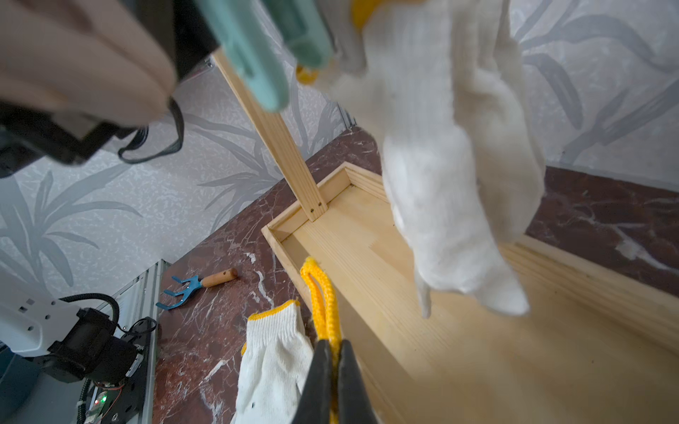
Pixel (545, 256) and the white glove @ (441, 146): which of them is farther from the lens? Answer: Pixel (545, 256).
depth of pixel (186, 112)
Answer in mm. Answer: 616 mm.
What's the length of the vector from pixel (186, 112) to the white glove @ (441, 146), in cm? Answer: 71.1 cm.
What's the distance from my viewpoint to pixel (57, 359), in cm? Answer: 35.2 cm.
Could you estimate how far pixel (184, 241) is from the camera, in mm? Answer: 724 mm.
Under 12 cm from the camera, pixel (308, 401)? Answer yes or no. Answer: Yes.
